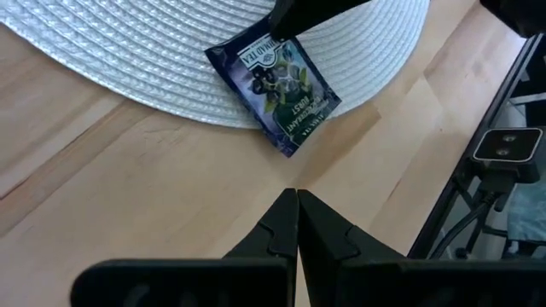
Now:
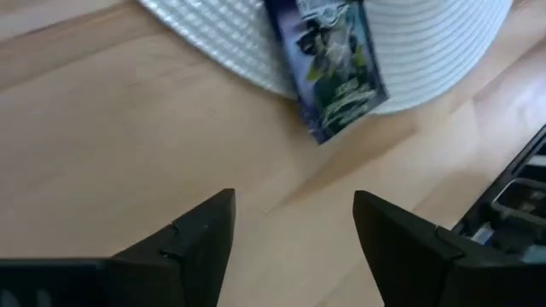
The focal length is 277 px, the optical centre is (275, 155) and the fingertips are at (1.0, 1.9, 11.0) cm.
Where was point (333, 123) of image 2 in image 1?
[297, 137]
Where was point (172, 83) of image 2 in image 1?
[168, 146]
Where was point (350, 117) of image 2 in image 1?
[310, 127]
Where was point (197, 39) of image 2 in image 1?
[176, 110]
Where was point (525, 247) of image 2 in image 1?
[509, 187]
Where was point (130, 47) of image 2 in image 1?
[132, 131]
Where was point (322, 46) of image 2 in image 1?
[269, 84]
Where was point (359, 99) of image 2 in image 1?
[314, 111]
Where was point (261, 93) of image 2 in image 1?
[234, 131]
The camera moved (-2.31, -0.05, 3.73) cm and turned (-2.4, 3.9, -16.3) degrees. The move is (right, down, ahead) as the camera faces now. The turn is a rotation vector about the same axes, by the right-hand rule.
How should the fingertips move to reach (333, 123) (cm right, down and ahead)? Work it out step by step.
Match in image 1: (297, 137)
Lens distortion: small
With the camera's turn undone = (297, 137) rotated by (2.4, -3.9, 16.3) degrees = (284, 130)
Disparity in x = 284 - 333 = -49 px
Pixels from centre = 284 - 275 = 9 px
Depth = (focal length * move right - pixels from centre * move ahead) / disparity = (277 * (-2.31) - 9 * 3.73) / (-49) = (-639.87 - 33.57) / (-49) = -673.44 / (-49) = 13.7 cm
Right of the camera = (x - centre x) * depth / focal length = (333 - 275) * 13.7 / 277 = 2.9 cm
Down from the camera = (y - centre y) * depth / focal length = (123 - 155) * 13.7 / 277 = -1.6 cm
From the fingertips = (right, down, depth) - fingertips = (2.9, -1.6, 13.7) - (1.0, 1.9, 11.0) = (1.9, -3.5, 2.7) cm
Between the fingers? no
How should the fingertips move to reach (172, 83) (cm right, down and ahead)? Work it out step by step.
Match in image 1: (168, 146)
Lens distortion: small
With the camera's turn undone = (168, 146) rotated by (2.4, -3.9, 16.3) degrees = (154, 101)
Disparity in x = 154 - 172 = -18 px
Pixels from centre = 154 - 275 = -121 px
Depth = (focal length * move right - pixels from centre * move ahead) / disparity = (277 * (-2.31) - (-121) * 3.73) / (-18) = (-639.87 - (-451.33)) / (-18) = -188.54 / (-18) = 10.5 cm
Right of the camera = (x - centre x) * depth / focal length = (172 - 275) * 10.5 / 277 = -3.9 cm
Down from the camera = (y - centre y) * depth / focal length = (83 - 155) * 10.5 / 277 = -2.7 cm
From the fingertips = (right, down, depth) - fingertips = (-3.9, -2.7, 10.5) - (1.0, 1.9, 11.0) = (-4.9, -4.6, -0.5) cm
Between the fingers? no
